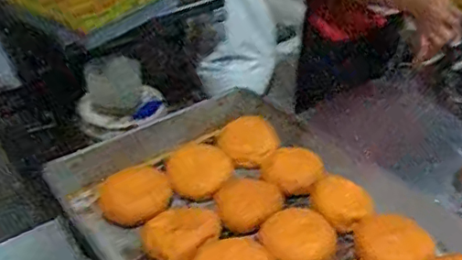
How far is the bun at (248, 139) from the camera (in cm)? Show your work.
Endpoints: (229, 158), (269, 122)
Physical span ≈ 8.5 cm
Span in the image = √((269 − 229)² + (158 − 122)²) = 54 px
Focal length ≈ 550 px
Depth = focal length × physical span ÷ span in the image = 550 × 8.5 ÷ 54 = 86.6 cm
